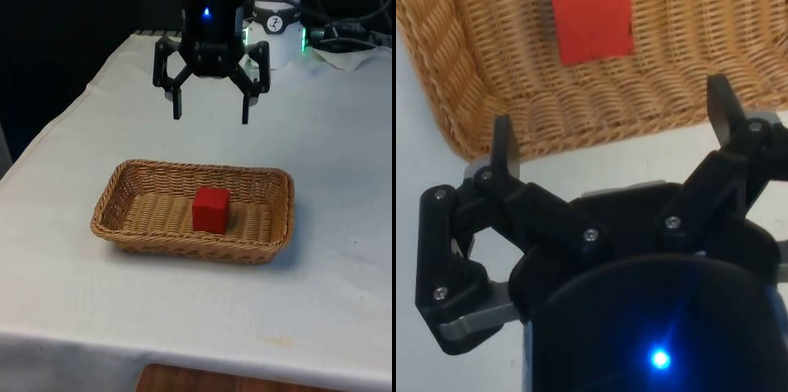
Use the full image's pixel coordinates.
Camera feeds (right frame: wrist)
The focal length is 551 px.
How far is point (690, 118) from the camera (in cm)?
39.9
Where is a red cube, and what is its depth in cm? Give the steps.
Position in the image: (592, 12)
Endpoints: (553, 18), (631, 8)
Size in pixels = √((631 − 553)² + (18 − 8)²) = 79 px
True size ≈ 5.0 cm
Depth = focal length × true size ÷ size in pixels = 551 × 5.0 ÷ 79 = 34.9 cm
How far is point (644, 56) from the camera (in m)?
0.43
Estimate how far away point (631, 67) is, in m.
0.43
